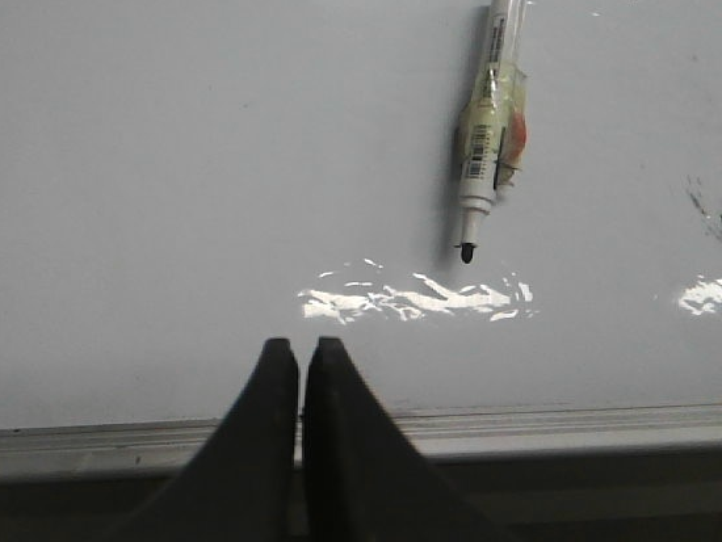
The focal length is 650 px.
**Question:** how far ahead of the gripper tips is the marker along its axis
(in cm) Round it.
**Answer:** 16 centimeters.

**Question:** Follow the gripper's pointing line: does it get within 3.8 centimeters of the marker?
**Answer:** No.

